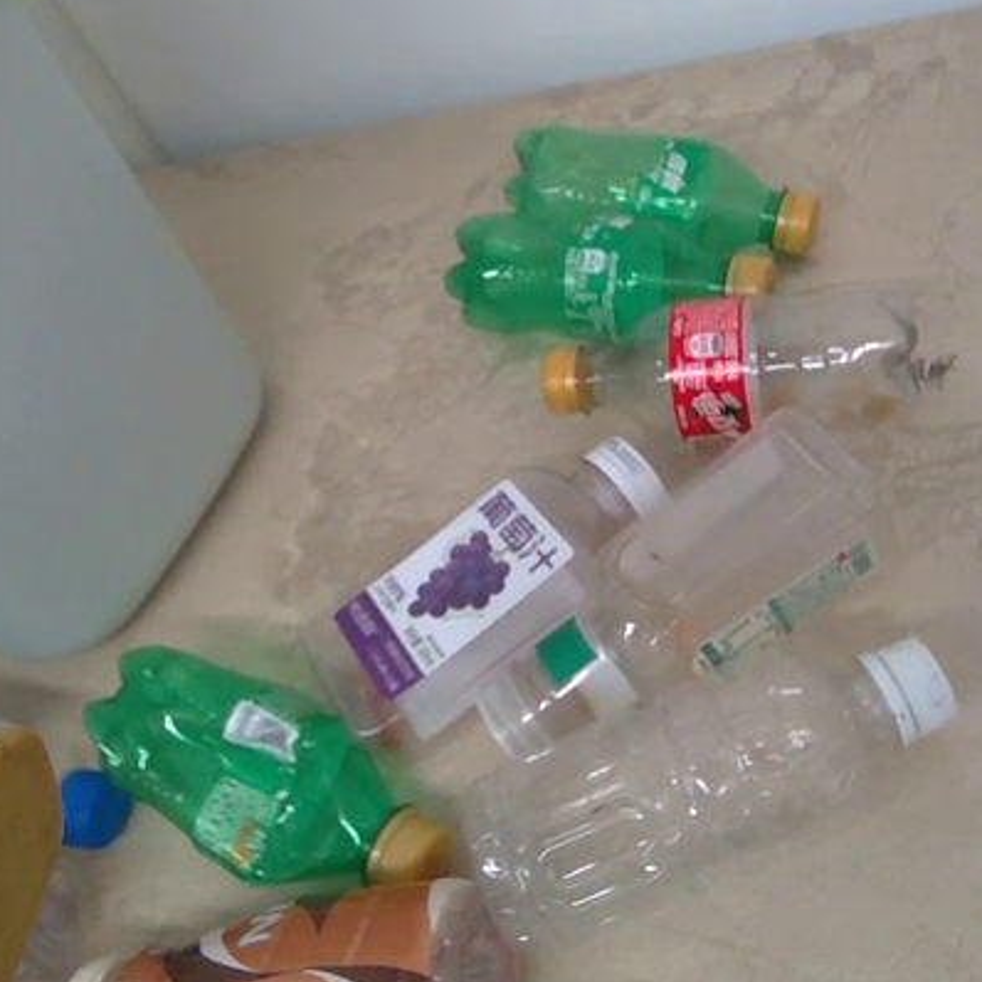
In this photo, is the gripper on the right or the left side of the red-label bottle located at (758, 354)?
A: right
B: left
B: left
Judging by the picture, is the gripper right of the single green bottle located at (240, 761) or left of it?
A: left
B: right
B: right
Look at the red-label bottle located at (758, 354): is the purple-label bottle located at (482, 576) to its left or its right in the photo?
A: right
B: left
B: left
In the frame, which way do you look from the red-label bottle located at (758, 354) to find the single green bottle located at (240, 761): down or up?
A: down
B: up
A: down
In this photo, would you say the red-label bottle located at (758, 354) is down or up from the purple-label bottle located at (482, 576)?
A: down
B: up
B: up
